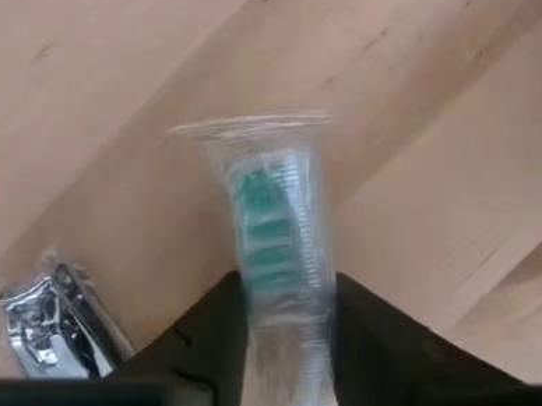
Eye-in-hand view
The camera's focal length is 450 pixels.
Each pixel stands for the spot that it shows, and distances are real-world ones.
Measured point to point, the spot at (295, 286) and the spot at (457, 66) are 7 cm apart.
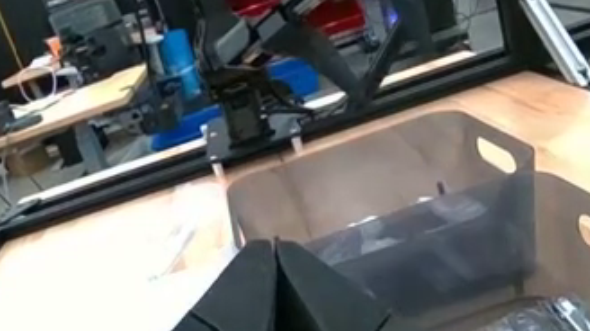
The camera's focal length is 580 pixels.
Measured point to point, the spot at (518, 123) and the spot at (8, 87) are 422 cm apart.
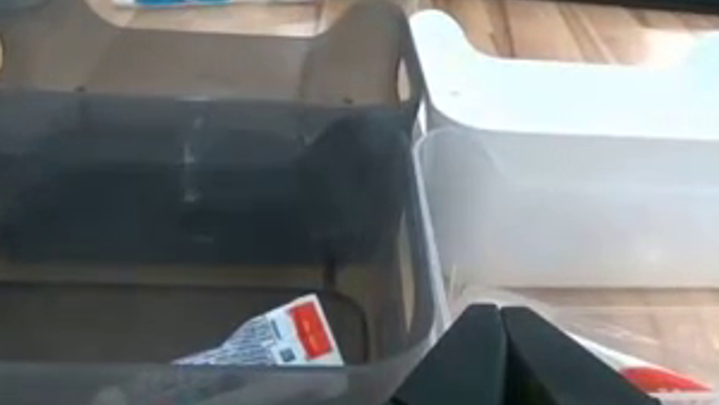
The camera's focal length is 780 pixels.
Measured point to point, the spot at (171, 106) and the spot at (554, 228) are 16 cm apart.
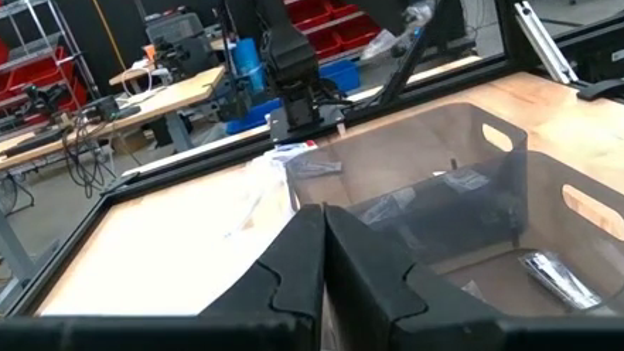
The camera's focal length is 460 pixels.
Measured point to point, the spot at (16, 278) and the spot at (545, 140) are 313 cm apart.
